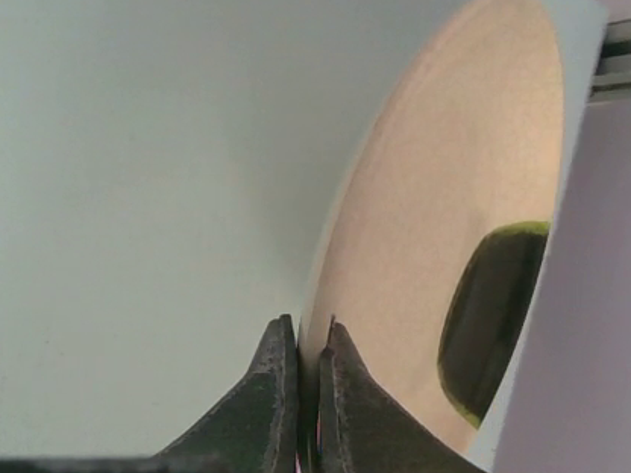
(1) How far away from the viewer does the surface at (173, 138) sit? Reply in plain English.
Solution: The surface at (173, 138) sits about 0.190 metres away.
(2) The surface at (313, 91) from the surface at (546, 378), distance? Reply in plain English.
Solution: Just about 0.209 metres.
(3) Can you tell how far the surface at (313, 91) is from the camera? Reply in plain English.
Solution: Estimated at 0.215 metres.
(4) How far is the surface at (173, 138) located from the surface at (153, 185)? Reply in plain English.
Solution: I get 0.015 metres.
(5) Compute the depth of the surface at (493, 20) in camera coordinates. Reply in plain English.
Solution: The depth is 0.155 metres.
